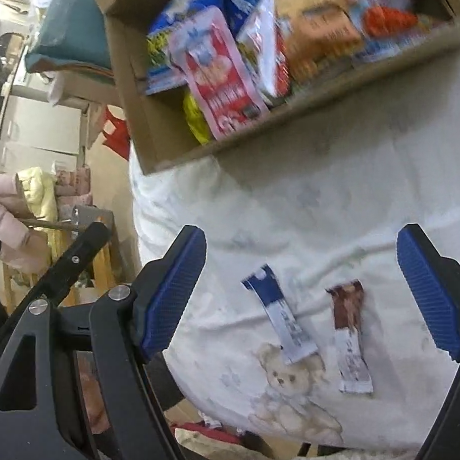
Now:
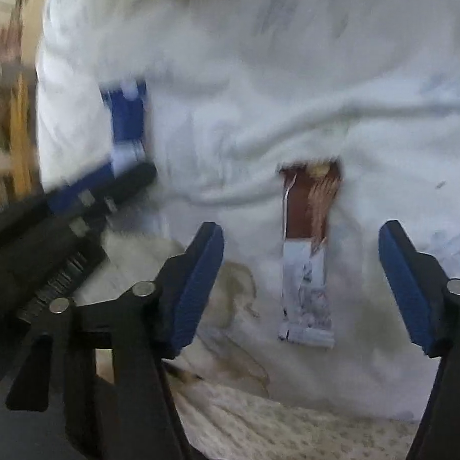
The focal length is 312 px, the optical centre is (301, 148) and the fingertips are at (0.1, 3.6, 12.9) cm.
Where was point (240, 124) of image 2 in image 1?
[300, 268]
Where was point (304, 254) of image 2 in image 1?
[346, 335]
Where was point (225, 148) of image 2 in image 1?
[295, 283]
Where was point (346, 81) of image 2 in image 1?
[355, 234]
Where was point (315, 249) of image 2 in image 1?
[351, 331]
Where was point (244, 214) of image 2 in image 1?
[312, 320]
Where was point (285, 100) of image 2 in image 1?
[323, 251]
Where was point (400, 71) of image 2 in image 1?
[385, 221]
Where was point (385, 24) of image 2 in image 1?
[371, 193]
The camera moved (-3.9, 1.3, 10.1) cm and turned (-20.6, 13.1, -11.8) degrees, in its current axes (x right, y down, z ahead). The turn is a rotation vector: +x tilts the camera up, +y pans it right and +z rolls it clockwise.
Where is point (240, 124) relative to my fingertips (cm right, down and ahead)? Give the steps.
Same point in image 1: (300, 268)
Lens distortion: small
Corrected for the turn = (300, 268) rotated by (20.6, -13.1, 11.8) degrees = (217, 143)
Disparity in x = 217 - 240 = -23 px
Pixels from centre = 217 - 301 = -84 px
Depth = (focal length * move right - pixels from centre * move ahead) / disparity = (312 * (-3.9) - (-84) * 10.1) / (-23) = (-1216.8 - (-848.4)) / (-23) = -368.4 / (-23) = 16.0 cm
Right of the camera = (x - centre x) * depth / focal length = (240 - 301) * 16.0 / 312 = -3.1 cm
Down from the camera = (y - centre y) * depth / focal length = (124 - 148) * 16.0 / 312 = -1.2 cm
From the fingertips = (right, down, depth) - fingertips = (-3.1, -1.2, 16.0) - (0.1, 3.6, 12.9) = (-3.2, -4.8, 3.1) cm
Between the fingers? no
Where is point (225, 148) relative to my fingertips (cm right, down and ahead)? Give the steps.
Same point in image 1: (295, 283)
Lens distortion: too large to triangulate
Depth by eye: about 16.4 cm
Right of the camera = (x - centre x) * depth / focal length = (225 - 301) * 16.4 / 312 = -4.0 cm
Down from the camera = (y - centre y) * depth / focal length = (148 - 148) * 16.4 / 312 = 0.0 cm
From the fingertips = (right, down, depth) - fingertips = (-4.0, 0.0, 16.4) - (0.1, 3.6, 12.9) = (-4.1, -3.6, 3.5) cm
Between the fingers? no
